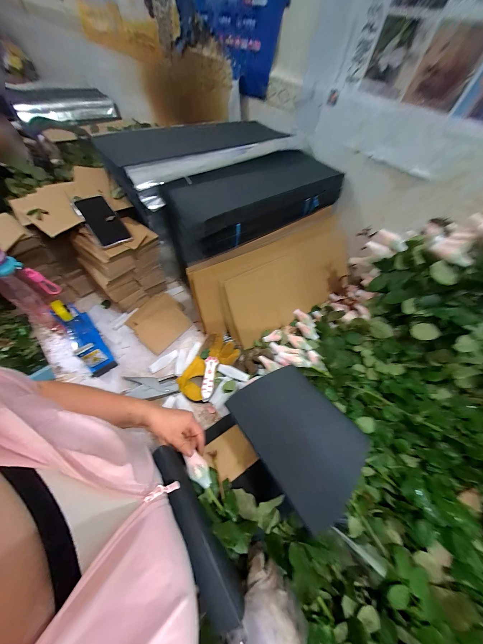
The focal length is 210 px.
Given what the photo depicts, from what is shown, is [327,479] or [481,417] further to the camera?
[481,417]

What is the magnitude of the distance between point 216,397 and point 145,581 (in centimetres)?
36.2

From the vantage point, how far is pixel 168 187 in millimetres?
498

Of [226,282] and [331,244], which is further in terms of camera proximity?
[331,244]

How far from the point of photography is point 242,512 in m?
0.373

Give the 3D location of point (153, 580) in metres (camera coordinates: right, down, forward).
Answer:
(-0.077, 0.225, 0.180)

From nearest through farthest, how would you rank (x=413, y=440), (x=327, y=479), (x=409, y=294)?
(x=327, y=479) < (x=413, y=440) < (x=409, y=294)

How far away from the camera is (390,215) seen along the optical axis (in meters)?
0.660

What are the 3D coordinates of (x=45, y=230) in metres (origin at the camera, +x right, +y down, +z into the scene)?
(-0.440, -0.206, 0.464)

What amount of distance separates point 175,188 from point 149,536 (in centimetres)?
62.3

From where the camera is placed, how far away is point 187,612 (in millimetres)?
189

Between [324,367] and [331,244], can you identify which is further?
[331,244]

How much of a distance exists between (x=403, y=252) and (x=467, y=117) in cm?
29.9

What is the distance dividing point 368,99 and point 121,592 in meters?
1.030

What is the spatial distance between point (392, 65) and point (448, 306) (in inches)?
23.74

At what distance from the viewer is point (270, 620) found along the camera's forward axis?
0.275m

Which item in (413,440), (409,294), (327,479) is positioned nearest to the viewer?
(327,479)

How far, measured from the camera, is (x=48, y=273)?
58.0 cm

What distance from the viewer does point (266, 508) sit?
37.8 cm

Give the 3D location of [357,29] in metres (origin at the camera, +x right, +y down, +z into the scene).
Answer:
(0.287, -0.722, 0.509)

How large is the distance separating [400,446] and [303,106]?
104.6cm

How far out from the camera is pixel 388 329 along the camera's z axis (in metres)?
0.590

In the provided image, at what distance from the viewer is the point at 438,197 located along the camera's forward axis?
553 mm
